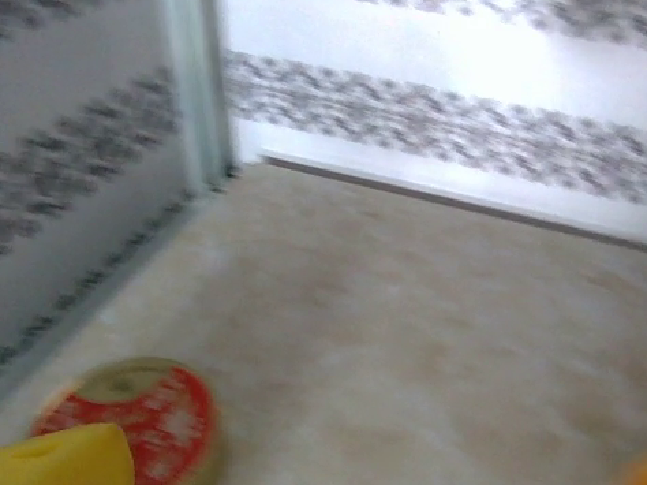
- On which side, left or right, of the fingers is the round red-topped tin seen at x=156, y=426?
- left
- Compute the depth of the round red-topped tin in camera coordinates.
- 27.8 cm
